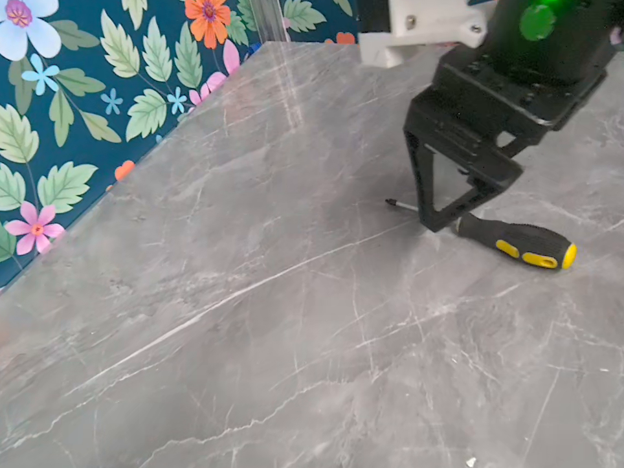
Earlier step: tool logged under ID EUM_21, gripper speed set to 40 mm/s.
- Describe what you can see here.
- A black robotic gripper is positioned over a screwdriver lying on a grey marble-patterned surface, with a dark blue floral pattern along the upper left.
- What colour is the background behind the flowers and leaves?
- It is dark teal blue.
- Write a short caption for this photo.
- A robot gripper reaches for a screwdriver on a grey marbled surface.
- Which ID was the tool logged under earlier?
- EUM_21
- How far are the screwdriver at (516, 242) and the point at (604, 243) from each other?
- 2.7 in.
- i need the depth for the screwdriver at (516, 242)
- 12.5 in.
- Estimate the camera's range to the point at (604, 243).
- 12.7 in.
